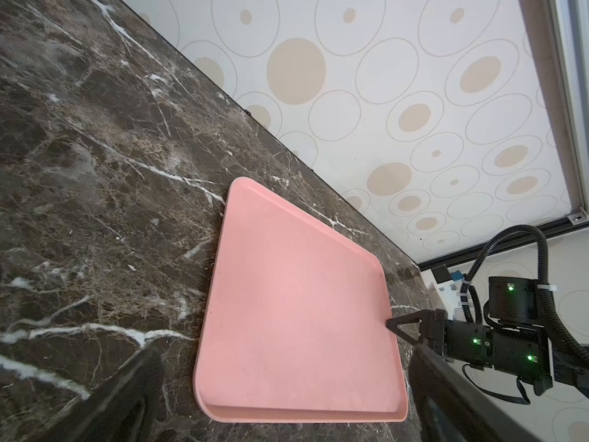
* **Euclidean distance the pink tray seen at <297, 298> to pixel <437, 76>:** 43.0 cm.
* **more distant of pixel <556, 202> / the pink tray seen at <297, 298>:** Pixel <556, 202>.
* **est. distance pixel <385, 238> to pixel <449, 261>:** 30.1 cm.
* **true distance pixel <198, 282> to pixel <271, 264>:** 10.9 cm.
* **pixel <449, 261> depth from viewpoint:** 85.8 cm.
